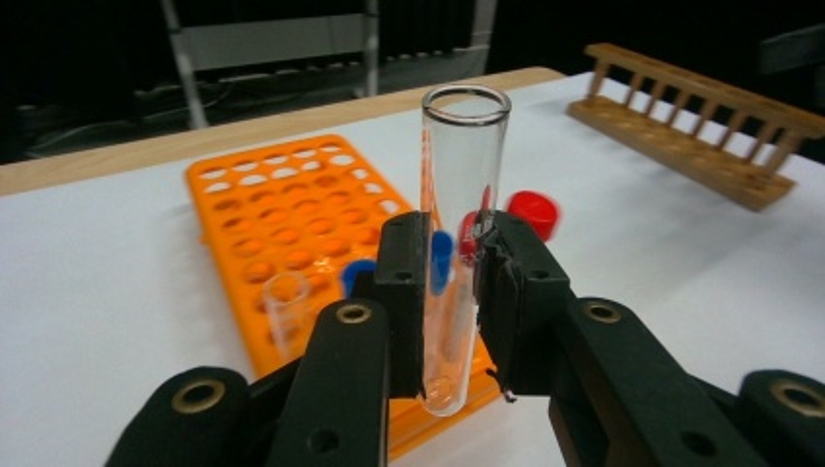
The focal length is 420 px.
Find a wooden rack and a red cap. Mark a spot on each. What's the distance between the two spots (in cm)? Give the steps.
Wooden rack: at (746, 179), depth ≈ 41.4 cm
Red cap: at (532, 205), depth ≈ 16.3 cm
Difference across the image ≈ 28.8 cm
Depth difference = 41.4 - 16.3 = 25.1 cm
Straight-line distance = √(difference across the image² + depth difference²) = √(28.8² + 25.1²) = 38.2 cm
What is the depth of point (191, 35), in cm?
147.5
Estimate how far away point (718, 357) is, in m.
0.266
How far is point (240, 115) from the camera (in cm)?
179.5
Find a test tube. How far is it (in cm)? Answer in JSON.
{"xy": [466, 109], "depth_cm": 7.6}
